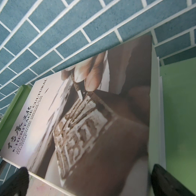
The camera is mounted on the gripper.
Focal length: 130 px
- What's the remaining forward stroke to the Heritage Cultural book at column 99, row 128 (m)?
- Still 0.037 meters.
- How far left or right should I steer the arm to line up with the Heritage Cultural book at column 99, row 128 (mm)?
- Probably 13 millimeters to the right.
